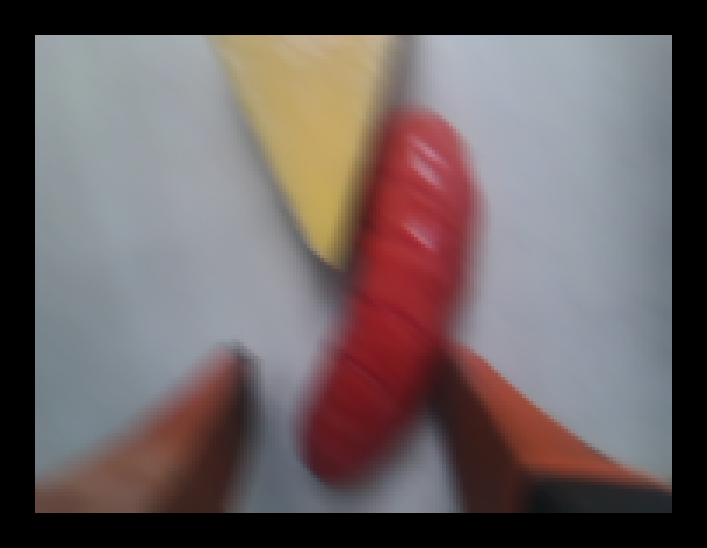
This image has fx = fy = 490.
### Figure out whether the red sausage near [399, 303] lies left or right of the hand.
right

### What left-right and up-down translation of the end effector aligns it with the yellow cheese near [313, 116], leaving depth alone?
0.007 metres to the left / 0.063 metres up

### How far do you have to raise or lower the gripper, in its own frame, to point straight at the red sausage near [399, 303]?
0.023 metres up

